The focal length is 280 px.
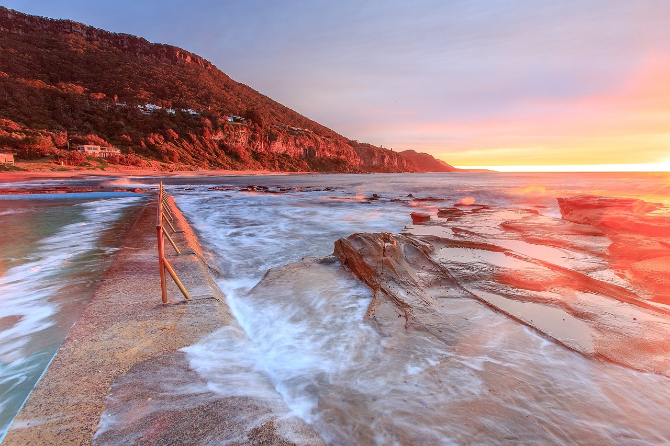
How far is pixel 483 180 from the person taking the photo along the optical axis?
234 ft

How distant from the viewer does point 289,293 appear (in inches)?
181

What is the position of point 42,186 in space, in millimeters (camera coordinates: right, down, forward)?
(-24281, -3038, 23156)

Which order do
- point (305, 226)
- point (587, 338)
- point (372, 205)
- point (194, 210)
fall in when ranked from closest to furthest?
point (587, 338)
point (305, 226)
point (194, 210)
point (372, 205)

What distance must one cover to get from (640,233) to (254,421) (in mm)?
10375

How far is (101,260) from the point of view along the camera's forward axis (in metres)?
5.80

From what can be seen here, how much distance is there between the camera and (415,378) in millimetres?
2590

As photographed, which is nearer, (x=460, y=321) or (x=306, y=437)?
(x=306, y=437)

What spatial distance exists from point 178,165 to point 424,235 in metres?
69.3

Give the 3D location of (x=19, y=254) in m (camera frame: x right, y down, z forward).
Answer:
(-7.17, 0.71, 6.34)

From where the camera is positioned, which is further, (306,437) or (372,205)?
(372,205)

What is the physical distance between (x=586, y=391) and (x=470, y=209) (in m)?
13.2

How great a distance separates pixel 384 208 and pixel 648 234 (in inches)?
451

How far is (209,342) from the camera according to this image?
2787 mm

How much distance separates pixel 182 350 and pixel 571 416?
11.0ft

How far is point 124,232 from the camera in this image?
842 cm

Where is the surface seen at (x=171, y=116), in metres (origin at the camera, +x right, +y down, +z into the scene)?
(-45.39, -29.48, 77.50)

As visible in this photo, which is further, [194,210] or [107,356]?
[194,210]

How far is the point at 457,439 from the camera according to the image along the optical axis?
1.99m

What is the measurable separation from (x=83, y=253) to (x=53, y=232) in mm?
3594

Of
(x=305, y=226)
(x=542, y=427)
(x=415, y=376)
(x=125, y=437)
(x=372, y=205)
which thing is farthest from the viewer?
(x=372, y=205)

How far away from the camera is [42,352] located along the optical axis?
9.82 ft

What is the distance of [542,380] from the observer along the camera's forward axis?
2613 mm
